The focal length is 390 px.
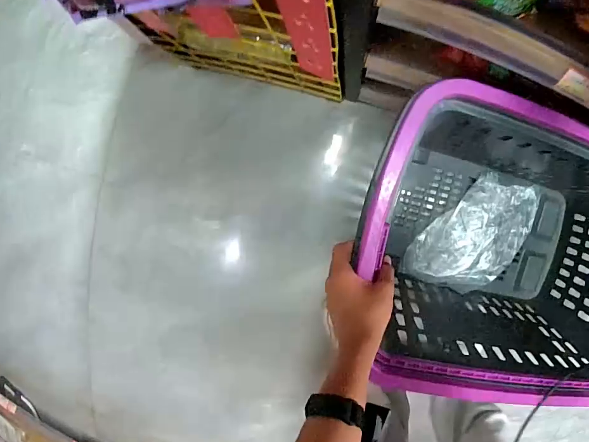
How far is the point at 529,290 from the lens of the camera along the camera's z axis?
85.5 cm

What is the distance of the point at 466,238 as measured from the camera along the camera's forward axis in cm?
85.4

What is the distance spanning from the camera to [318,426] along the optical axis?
34.3 cm

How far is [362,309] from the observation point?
44.1cm

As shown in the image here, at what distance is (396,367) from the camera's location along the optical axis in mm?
499

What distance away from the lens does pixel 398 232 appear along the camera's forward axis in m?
0.885

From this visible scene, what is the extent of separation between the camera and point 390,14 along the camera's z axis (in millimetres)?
325

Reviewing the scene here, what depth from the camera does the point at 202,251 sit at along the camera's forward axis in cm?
103.4

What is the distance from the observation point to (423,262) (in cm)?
87.9
